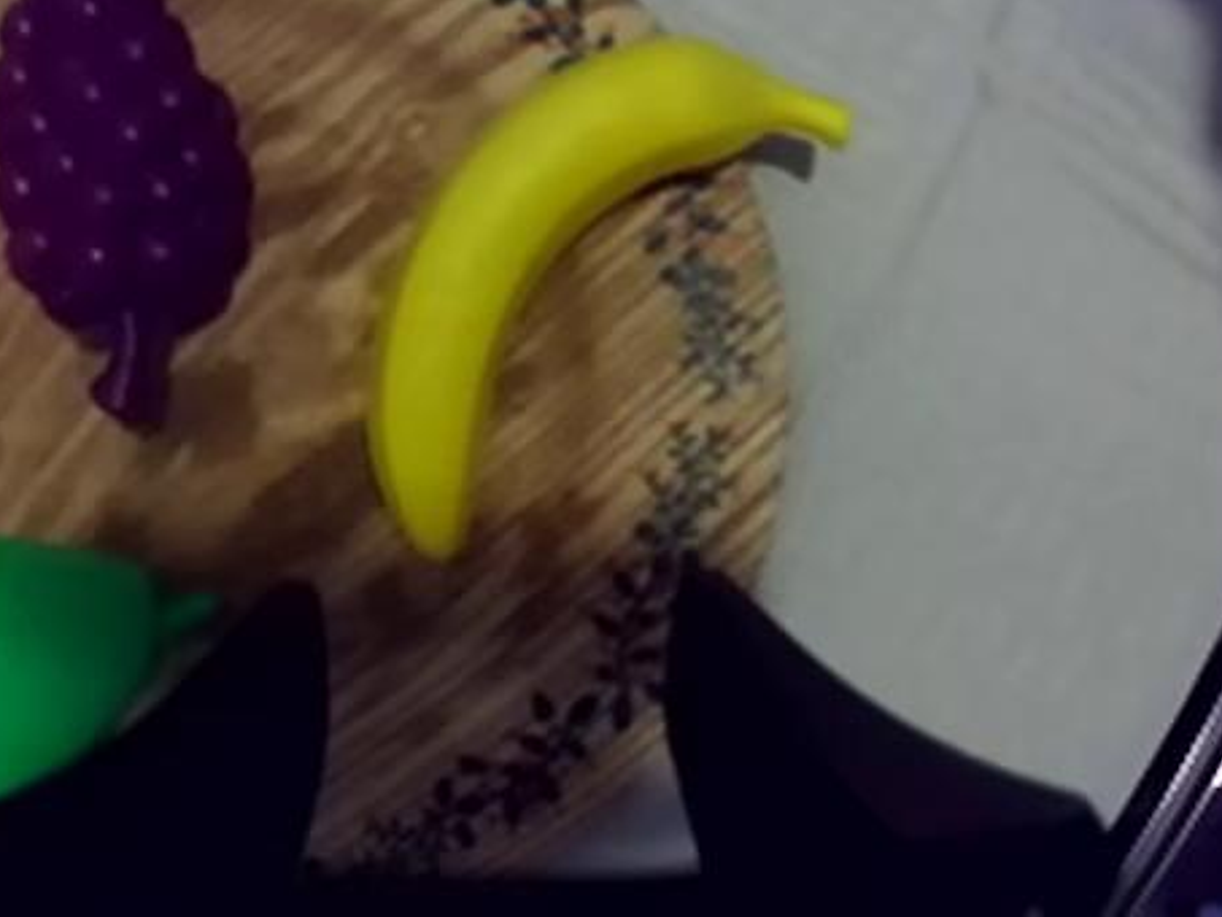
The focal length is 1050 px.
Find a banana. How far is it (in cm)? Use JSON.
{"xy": [656, 109], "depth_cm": 24.9}
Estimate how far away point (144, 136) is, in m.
0.255
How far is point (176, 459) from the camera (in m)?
0.287
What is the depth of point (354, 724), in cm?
27.2
